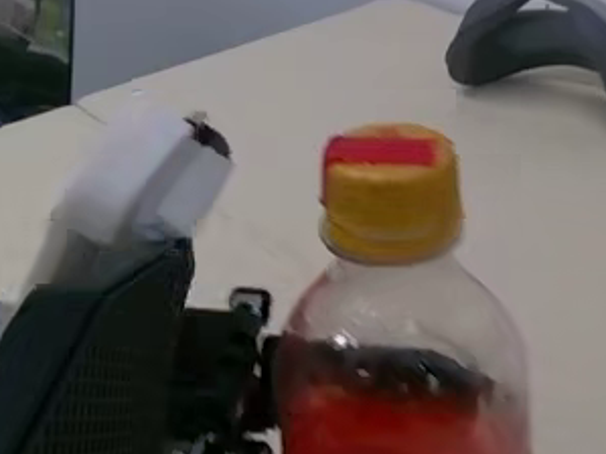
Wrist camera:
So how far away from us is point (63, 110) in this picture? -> About 693 millimeters
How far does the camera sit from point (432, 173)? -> About 165 millimeters
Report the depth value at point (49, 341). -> About 73 millimeters
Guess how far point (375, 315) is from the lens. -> About 184 millimeters
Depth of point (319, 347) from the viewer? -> About 192 millimeters
